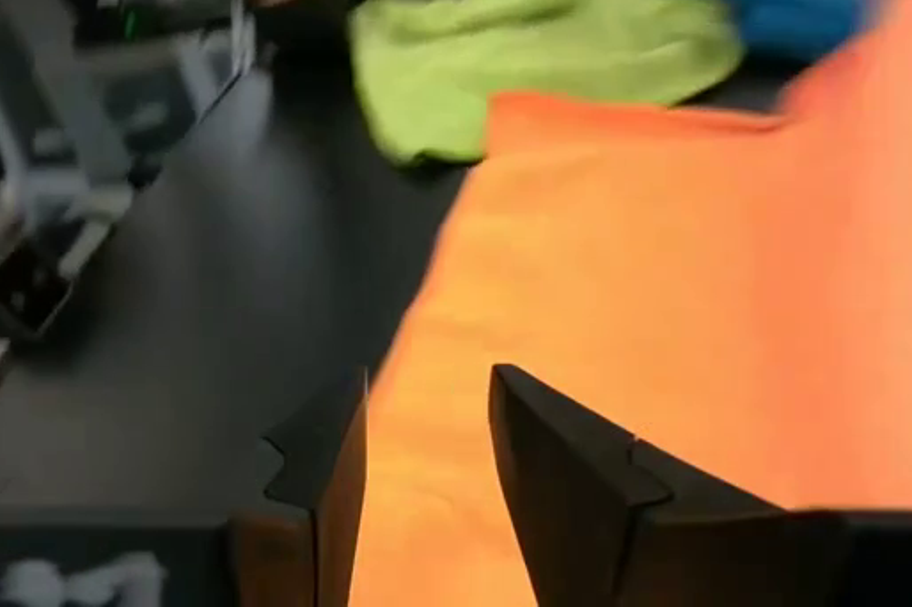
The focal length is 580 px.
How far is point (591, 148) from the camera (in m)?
0.322
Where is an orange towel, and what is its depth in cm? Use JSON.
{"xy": [653, 270], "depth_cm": 25.3}
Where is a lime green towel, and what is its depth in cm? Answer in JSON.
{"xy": [547, 48], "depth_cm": 40.1}
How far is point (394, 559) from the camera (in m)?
0.190
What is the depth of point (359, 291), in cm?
28.7
